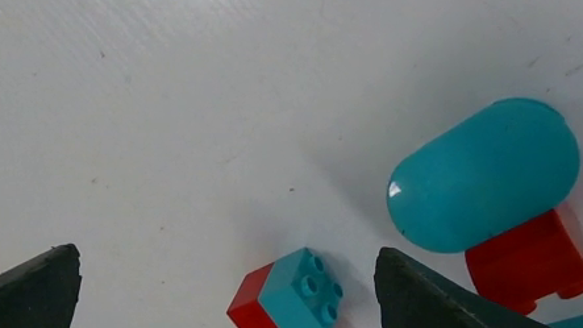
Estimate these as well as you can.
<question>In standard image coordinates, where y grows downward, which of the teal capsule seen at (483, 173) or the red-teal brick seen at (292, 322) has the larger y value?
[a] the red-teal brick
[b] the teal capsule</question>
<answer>[a] the red-teal brick</answer>
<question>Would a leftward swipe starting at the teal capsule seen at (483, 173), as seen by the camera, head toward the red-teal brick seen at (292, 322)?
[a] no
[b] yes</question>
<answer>[b] yes</answer>
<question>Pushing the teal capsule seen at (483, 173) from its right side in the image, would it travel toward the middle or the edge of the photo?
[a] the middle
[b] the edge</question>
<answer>[a] the middle</answer>
